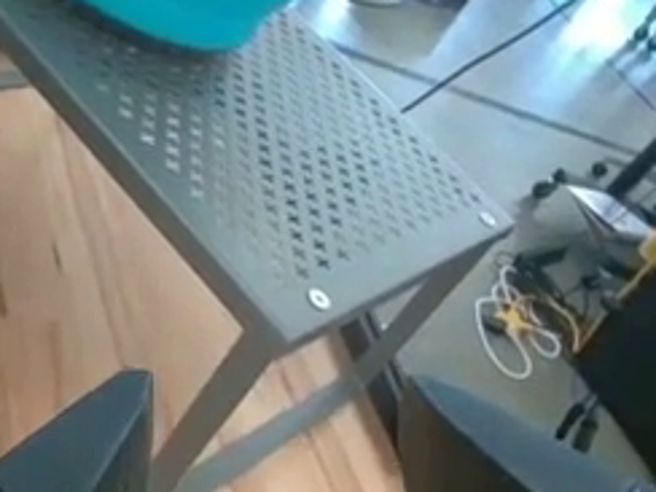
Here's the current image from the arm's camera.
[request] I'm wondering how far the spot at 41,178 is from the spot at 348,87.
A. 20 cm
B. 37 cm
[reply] A. 20 cm
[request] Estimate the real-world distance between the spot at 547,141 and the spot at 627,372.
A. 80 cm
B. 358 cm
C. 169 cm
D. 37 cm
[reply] C. 169 cm
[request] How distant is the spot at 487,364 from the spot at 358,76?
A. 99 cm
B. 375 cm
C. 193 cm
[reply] C. 193 cm
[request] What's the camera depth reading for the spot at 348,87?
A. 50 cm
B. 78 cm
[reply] A. 50 cm
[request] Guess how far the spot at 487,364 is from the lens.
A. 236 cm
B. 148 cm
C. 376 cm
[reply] A. 236 cm
